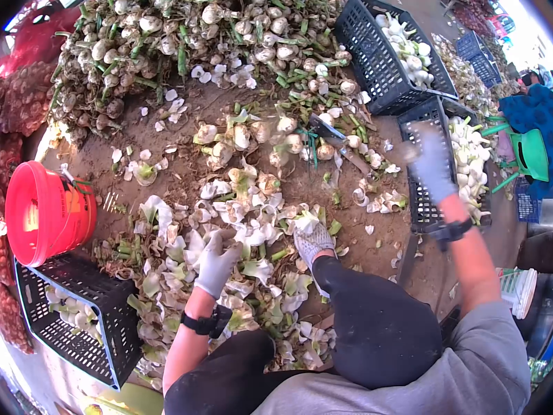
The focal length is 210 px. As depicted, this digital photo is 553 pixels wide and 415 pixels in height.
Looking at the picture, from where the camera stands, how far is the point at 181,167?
0.521 metres

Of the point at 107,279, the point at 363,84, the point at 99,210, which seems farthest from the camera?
the point at 363,84

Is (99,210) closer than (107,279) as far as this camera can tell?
No

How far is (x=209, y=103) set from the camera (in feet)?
1.715

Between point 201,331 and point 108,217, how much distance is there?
0.439m

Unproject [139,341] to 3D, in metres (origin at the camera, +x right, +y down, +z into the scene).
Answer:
(-0.405, 0.392, 0.434)

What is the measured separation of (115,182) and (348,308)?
0.636 meters

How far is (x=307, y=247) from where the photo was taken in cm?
53.1

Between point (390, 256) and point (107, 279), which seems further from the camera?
point (390, 256)

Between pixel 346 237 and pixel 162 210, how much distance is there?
50.9 cm

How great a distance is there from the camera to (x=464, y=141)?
1.481 ft

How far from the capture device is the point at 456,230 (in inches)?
10.89

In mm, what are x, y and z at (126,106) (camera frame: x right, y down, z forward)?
(-449, -312, 469)

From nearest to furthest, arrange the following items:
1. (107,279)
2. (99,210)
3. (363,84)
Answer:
(107,279), (99,210), (363,84)

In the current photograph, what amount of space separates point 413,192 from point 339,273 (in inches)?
17.98

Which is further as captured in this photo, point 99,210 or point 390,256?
point 390,256

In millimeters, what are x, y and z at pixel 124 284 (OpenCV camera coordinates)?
(-390, 194, 413)

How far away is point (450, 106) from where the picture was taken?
1.417 feet

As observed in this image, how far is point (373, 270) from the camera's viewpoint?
606mm

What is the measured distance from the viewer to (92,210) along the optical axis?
16.89 inches

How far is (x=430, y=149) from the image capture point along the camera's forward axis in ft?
1.029

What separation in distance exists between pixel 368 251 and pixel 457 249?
335 mm

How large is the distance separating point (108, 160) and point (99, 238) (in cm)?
22.7
